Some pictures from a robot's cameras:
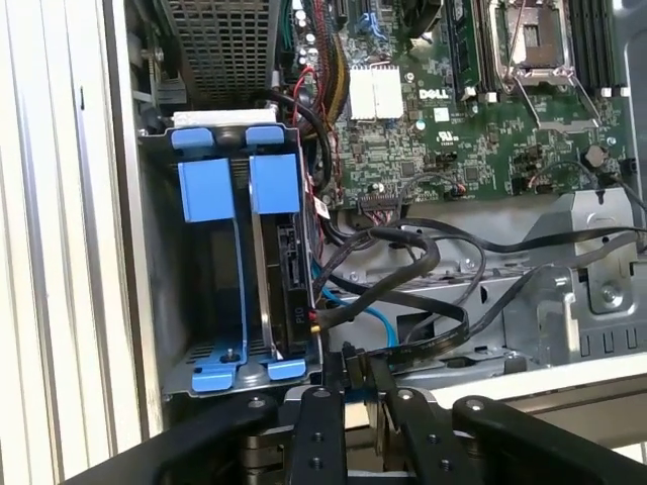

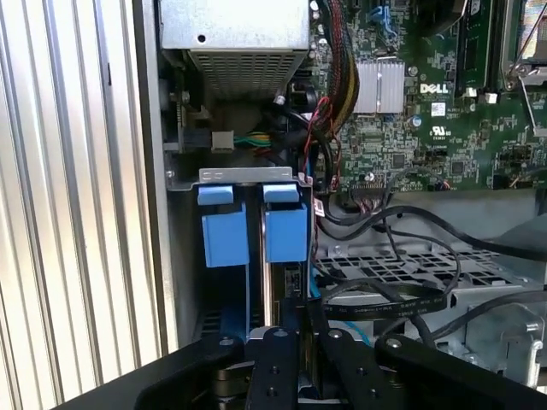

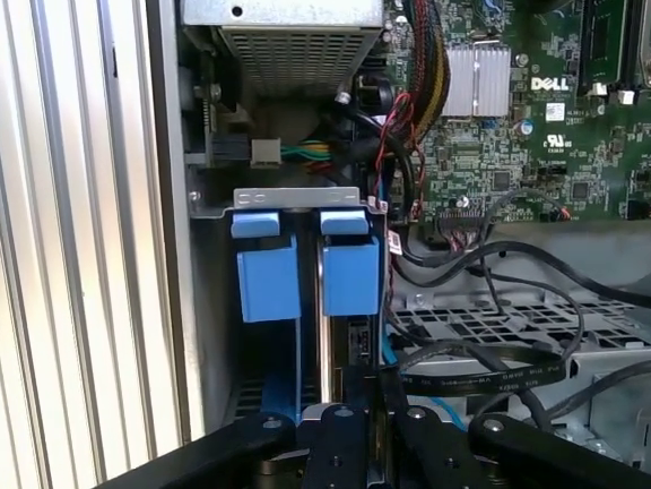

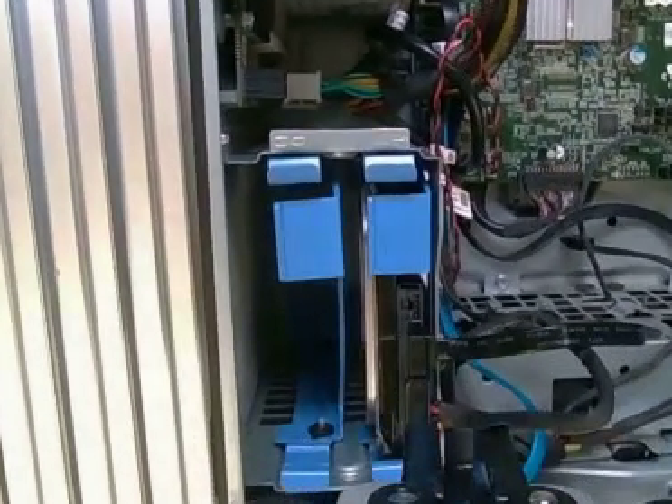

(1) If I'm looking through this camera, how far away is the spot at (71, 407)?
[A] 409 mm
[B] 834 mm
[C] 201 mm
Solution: [A]
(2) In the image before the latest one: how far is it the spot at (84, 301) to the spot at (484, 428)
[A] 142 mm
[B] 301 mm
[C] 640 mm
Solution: [B]
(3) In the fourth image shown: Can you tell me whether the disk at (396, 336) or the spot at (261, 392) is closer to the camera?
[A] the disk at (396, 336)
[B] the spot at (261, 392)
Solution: [A]
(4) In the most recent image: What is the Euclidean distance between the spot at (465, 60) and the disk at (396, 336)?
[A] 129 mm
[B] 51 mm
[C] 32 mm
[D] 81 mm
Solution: [A]
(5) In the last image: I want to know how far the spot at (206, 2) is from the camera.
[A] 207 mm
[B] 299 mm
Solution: [A]
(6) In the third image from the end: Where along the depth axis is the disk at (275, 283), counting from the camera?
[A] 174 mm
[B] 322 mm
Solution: [A]
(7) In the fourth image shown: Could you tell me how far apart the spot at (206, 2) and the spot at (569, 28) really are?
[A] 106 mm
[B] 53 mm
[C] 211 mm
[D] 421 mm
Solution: [C]
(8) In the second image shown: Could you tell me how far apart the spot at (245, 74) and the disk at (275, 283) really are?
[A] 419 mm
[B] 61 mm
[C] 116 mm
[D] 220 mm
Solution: [C]
